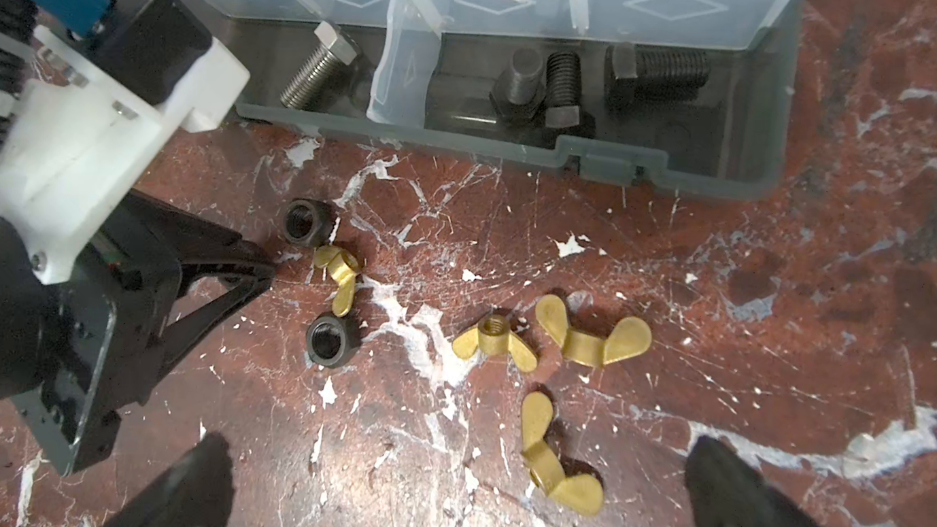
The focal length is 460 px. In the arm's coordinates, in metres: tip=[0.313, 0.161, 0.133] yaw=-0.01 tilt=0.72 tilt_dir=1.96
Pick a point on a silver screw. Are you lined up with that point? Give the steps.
Silver screw: at (316, 67)
Spot straight below the gripper: (533, 365)
Gap right in the image: about -0.109 m
Gap up in the image: about 0.142 m
Image right, in the arm's axes = (cos(yaw), sin(yaw)) = (cos(-0.01), sin(-0.01)) = (1.000, -0.010)
Image up, in the arm's axes = (-sin(yaw), cos(yaw)) = (0.010, 1.000)
Move = gap right * image right + gap up * image up = -0.109 * (1.000, -0.010) + 0.142 * (0.010, 1.000) = (-0.108, 0.143) m
New position = tip + move = (0.313, 0.161) + (-0.108, 0.143) = (0.205, 0.304) m
Distance to move = sqrt((-0.108)^2 + 0.143^2) = 0.179 m
Lined up (within 0.02 m)? 0.179 >= 0.02, so no
